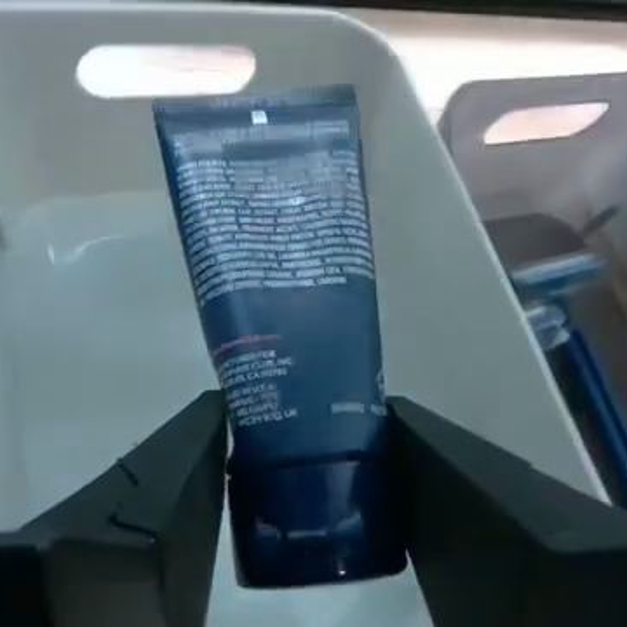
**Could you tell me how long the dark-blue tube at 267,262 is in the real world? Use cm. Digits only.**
8.2

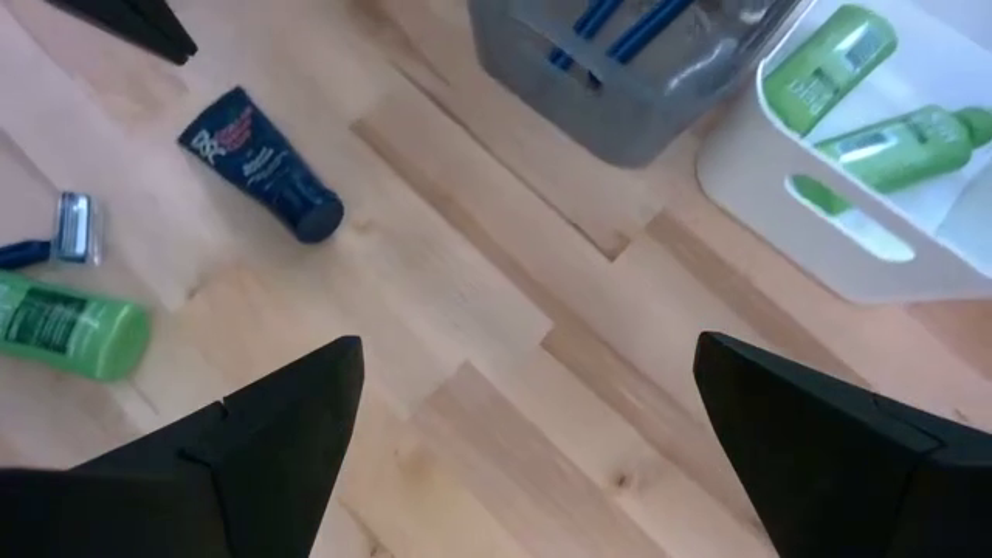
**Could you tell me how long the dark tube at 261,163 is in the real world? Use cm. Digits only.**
8.8

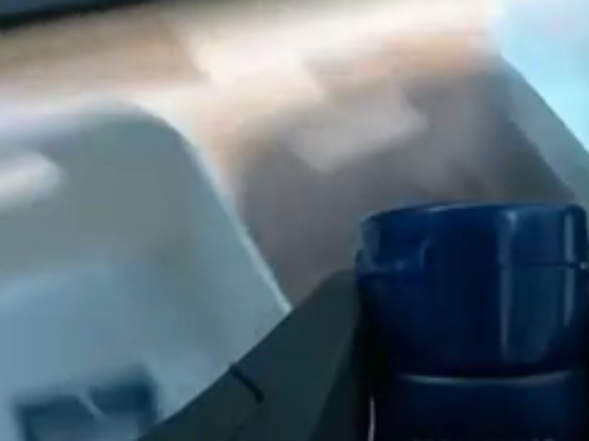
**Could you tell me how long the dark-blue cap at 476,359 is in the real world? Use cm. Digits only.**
2.5

